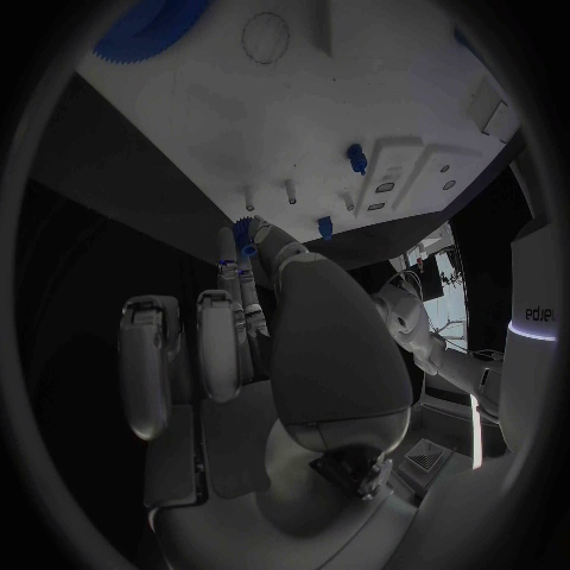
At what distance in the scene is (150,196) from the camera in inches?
4.16

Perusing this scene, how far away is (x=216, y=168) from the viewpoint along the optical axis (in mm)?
108

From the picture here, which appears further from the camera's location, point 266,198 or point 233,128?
point 266,198

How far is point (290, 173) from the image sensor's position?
0.134 m

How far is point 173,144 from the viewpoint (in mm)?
76

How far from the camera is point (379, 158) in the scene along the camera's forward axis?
0.372 ft

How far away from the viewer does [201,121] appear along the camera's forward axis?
0.072m

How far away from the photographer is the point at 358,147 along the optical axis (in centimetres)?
10.9

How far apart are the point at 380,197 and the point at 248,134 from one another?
0.169 meters

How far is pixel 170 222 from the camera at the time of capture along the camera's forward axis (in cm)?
14.7

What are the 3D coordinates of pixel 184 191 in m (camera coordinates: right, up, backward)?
(-0.088, 0.067, -0.118)

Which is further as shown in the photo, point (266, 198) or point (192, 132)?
point (266, 198)

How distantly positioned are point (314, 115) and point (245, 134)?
0.049 meters

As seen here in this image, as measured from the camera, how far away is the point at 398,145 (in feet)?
0.325

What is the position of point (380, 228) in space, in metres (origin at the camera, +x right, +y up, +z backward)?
(0.206, 0.094, -0.288)

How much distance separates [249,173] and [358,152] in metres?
0.095

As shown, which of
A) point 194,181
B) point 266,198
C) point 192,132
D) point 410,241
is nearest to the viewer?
point 192,132

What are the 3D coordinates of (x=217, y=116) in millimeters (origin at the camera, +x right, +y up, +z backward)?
(-40, 83, -73)

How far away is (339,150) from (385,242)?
35.7 centimetres

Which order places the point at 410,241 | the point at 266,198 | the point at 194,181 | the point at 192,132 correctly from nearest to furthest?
1. the point at 192,132
2. the point at 194,181
3. the point at 266,198
4. the point at 410,241

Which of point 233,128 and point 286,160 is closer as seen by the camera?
point 233,128

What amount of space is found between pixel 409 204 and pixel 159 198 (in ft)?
1.070

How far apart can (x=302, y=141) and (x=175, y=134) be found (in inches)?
3.60
